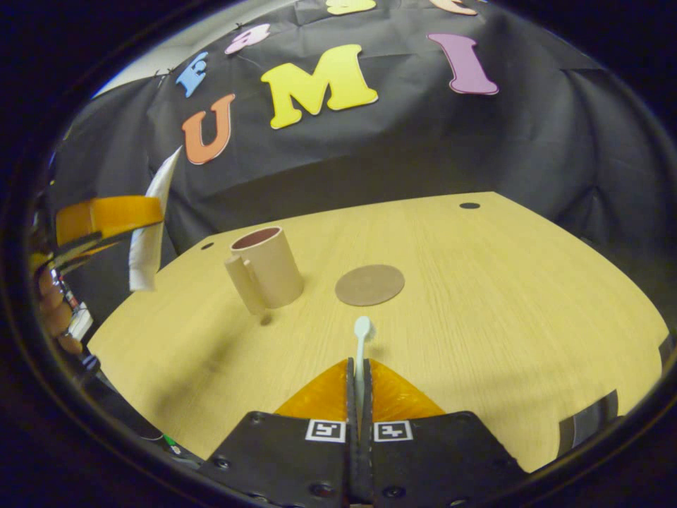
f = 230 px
The segment joining the pale toothbrush at [361, 335] and point [478, 132] has a length of 26.4 in.
From where the picture was taken, the desktop at [509, 296] is about 7.6 in away.
The camera depth at the tan cup at [266, 269] is 10.4 in.
